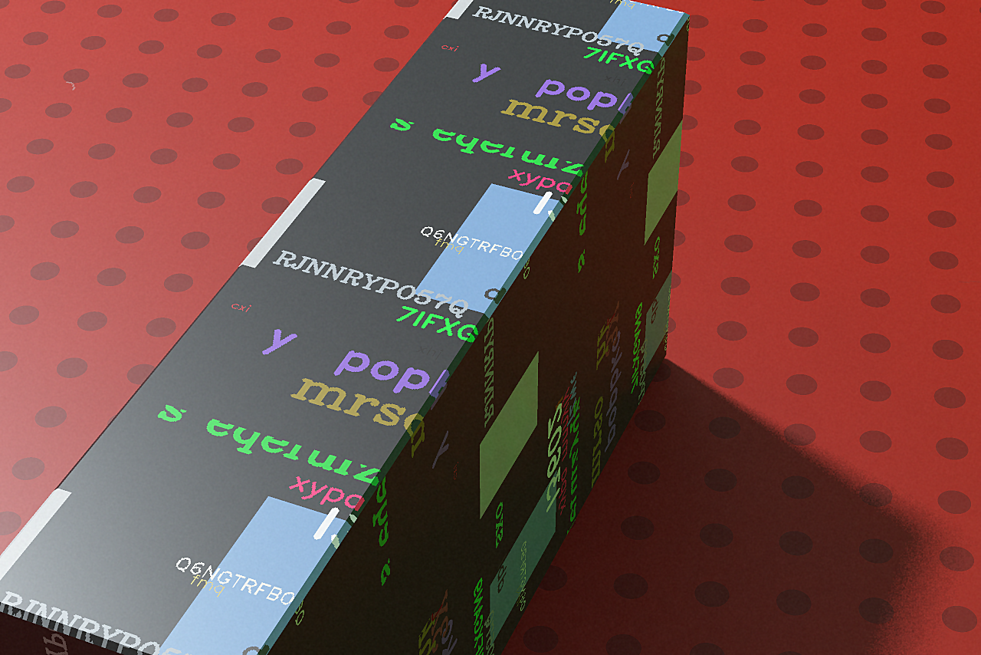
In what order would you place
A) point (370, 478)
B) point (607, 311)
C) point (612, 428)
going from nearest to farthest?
point (370, 478) → point (607, 311) → point (612, 428)

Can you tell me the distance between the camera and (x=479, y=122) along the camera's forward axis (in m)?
0.35

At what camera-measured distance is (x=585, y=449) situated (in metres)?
0.39

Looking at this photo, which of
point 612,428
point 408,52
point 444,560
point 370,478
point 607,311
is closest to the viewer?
point 370,478

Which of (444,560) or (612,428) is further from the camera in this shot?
(612,428)

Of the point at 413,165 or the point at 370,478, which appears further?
the point at 413,165

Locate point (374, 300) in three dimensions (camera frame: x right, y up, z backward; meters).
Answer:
(-0.017, 0.004, -0.313)

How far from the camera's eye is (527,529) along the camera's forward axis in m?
0.36

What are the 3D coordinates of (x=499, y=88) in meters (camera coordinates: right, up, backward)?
(0.002, 0.041, -0.356)

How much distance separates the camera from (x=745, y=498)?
39.7cm

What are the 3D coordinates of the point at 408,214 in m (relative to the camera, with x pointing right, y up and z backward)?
(-0.013, 0.018, -0.329)

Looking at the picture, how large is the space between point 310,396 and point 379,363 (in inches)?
0.47

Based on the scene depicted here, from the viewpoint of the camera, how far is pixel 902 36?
1.704 ft

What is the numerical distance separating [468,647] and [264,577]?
3.27 inches

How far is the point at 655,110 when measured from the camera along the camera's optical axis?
0.37m

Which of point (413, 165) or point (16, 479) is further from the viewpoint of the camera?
point (16, 479)

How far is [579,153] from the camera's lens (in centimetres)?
34.1

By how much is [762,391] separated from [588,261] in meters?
0.08

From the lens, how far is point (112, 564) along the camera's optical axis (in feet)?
0.89

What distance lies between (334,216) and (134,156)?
165 mm

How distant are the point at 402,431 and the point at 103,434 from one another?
0.04m

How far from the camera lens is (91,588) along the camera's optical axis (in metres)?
0.27

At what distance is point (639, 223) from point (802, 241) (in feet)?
0.29
